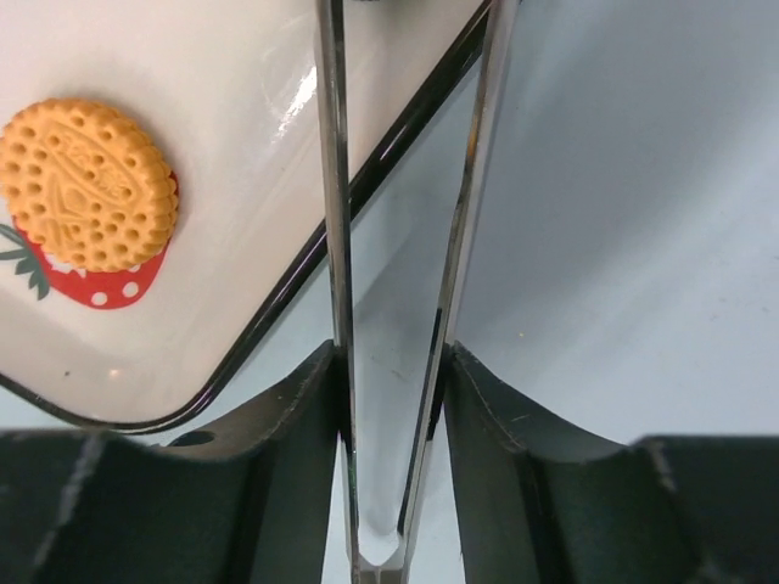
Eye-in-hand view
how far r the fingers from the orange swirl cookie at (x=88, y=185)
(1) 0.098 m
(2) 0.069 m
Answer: 1
